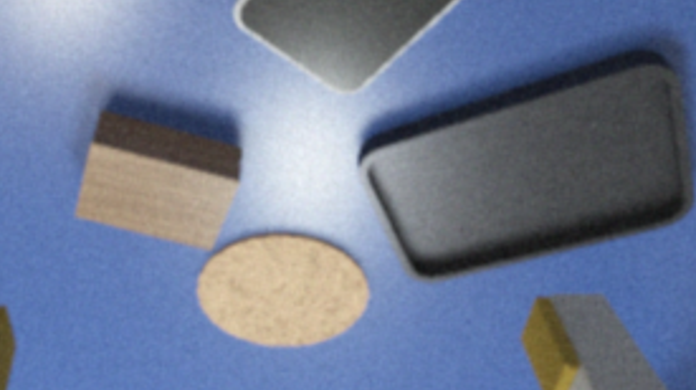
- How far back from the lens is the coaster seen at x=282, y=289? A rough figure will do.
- approx. 19 inches
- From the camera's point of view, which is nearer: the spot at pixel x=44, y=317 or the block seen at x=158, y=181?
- the block seen at x=158, y=181
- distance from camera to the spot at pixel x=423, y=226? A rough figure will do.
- approx. 17 inches
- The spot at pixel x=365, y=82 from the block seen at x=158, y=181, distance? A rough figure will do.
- approx. 4 inches
